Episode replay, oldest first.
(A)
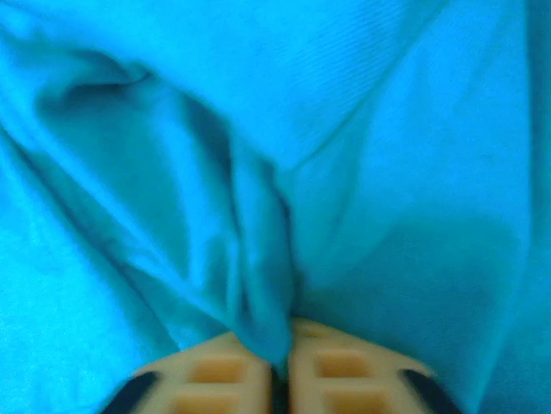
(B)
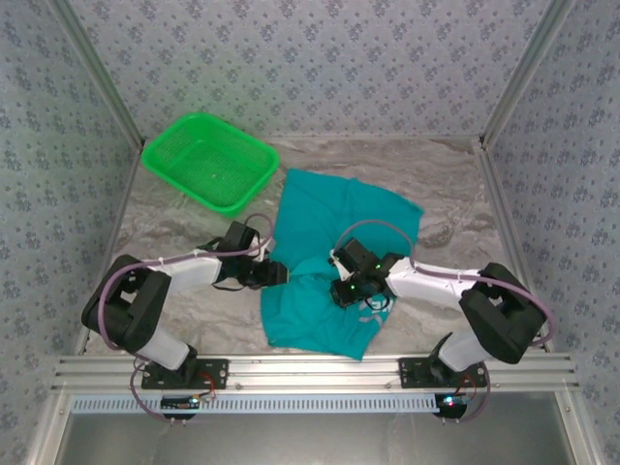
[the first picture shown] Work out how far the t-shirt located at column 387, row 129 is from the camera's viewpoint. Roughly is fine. Maybe 3 in.
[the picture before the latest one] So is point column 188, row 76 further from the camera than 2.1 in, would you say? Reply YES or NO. YES
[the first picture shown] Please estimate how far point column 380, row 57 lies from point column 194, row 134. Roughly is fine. Best guess: 2 in.
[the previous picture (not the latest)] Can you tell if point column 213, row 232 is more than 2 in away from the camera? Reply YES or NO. YES
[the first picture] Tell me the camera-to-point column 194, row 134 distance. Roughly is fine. 3 in or so.
